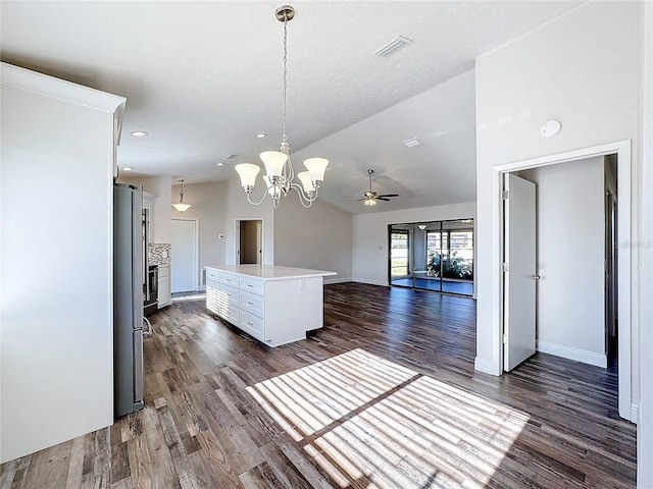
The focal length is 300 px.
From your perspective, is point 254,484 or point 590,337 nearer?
point 254,484

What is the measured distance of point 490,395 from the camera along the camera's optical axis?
8.36ft

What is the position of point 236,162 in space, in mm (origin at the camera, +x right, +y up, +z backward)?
(-1832, 1666, -6023)

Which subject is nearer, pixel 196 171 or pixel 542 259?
pixel 542 259

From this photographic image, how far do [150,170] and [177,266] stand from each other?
286 cm

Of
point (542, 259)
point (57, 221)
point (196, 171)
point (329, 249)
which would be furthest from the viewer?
point (329, 249)

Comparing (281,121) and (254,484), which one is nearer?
(254,484)

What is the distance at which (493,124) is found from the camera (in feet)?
9.61

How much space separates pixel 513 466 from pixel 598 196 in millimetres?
2937

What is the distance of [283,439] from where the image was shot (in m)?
2.01

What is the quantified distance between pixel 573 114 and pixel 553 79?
362 millimetres

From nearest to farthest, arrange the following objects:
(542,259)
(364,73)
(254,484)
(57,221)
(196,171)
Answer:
(254,484) < (57,221) < (364,73) < (542,259) < (196,171)

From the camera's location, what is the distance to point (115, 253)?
89.4 inches

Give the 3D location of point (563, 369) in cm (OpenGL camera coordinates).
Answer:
(246, -129, -307)

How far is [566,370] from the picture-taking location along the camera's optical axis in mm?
3047

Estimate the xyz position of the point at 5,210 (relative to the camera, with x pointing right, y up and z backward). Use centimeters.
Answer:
(-195, 21, -181)

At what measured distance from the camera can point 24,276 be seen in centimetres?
187

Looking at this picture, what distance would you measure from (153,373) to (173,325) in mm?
1923

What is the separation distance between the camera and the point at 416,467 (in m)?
1.75

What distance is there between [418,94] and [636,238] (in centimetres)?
265

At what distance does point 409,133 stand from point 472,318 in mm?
3428

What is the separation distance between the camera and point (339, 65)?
2795mm

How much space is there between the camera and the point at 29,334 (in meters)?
1.89
